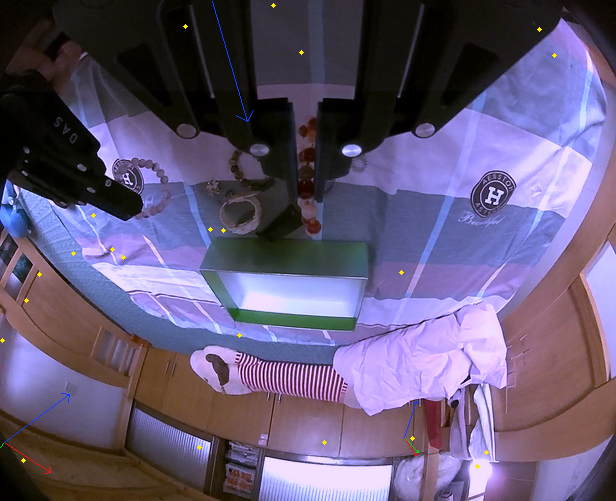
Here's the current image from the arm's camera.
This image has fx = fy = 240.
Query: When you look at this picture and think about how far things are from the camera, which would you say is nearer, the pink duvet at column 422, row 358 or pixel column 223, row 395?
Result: The pink duvet at column 422, row 358
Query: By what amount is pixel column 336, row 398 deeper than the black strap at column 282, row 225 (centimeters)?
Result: 59.7 cm
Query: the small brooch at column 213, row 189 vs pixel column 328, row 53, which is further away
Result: The small brooch at column 213, row 189
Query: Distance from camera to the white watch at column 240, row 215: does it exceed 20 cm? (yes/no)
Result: Yes
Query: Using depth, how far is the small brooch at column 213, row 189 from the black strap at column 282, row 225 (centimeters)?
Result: 11.9 cm
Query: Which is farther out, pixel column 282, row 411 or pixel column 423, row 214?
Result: Pixel column 282, row 411
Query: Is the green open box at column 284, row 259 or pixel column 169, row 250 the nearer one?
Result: The green open box at column 284, row 259
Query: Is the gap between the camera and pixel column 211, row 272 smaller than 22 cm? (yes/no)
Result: No
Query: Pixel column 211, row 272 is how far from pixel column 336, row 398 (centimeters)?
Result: 87.6 cm
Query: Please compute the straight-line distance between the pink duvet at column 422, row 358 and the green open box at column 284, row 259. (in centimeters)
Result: 47.4 cm
